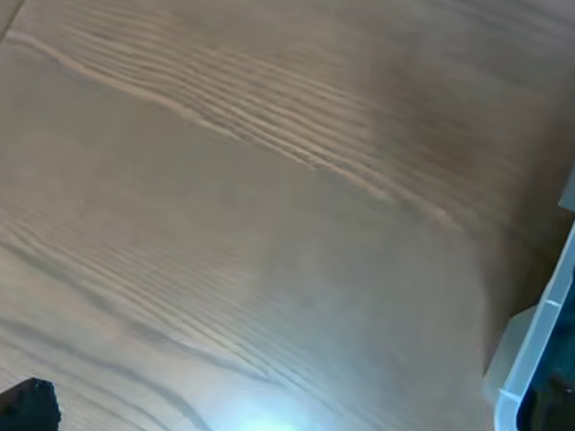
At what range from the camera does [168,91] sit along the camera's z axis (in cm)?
49.5

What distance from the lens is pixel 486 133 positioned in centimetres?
44.1

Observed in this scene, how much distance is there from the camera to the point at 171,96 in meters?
0.49

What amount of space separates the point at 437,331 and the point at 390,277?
2.28 inches

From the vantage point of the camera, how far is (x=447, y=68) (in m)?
0.46

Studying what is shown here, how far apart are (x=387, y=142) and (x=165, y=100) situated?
8.61 inches

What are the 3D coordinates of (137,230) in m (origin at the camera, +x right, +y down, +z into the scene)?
(-0.141, 0.014, 0.470)

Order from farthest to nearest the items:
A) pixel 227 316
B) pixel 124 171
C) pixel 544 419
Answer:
pixel 124 171
pixel 227 316
pixel 544 419

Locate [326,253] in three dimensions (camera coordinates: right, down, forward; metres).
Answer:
(0.034, 0.033, 0.440)

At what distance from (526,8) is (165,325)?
0.44m

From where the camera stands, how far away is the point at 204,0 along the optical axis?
0.51 metres

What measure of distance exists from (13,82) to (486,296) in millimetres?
511

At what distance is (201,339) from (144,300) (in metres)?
0.07

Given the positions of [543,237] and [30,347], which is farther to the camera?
[30,347]

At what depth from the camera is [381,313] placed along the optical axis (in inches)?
16.62

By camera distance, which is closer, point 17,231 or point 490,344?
point 490,344

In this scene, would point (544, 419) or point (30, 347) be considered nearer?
point (544, 419)

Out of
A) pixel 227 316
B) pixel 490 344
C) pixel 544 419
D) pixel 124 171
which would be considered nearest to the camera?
pixel 544 419

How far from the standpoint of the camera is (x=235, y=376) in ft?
1.41

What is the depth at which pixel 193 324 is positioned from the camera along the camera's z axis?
44.4 centimetres

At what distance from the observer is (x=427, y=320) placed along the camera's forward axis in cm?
41.6

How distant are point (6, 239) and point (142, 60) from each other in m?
0.22

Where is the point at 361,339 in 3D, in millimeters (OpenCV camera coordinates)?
(62, 105, 420)
